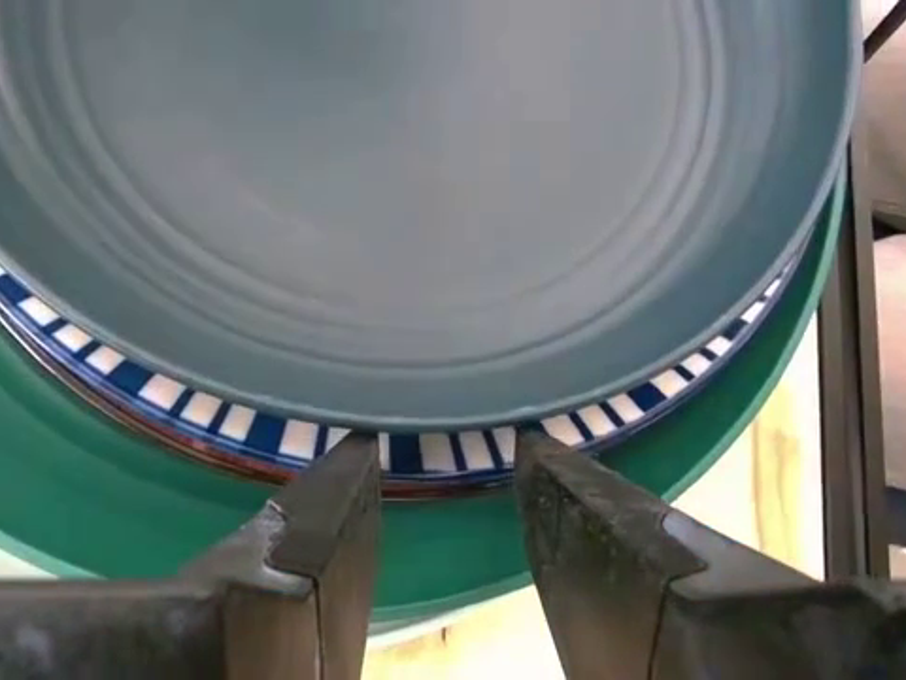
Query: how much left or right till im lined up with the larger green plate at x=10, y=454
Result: Looks like 8.6 centimetres left.
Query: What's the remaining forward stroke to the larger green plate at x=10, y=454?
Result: About 0.9 centimetres, forward only.
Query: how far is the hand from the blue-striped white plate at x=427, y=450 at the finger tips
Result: Estimated at 0.6 centimetres.
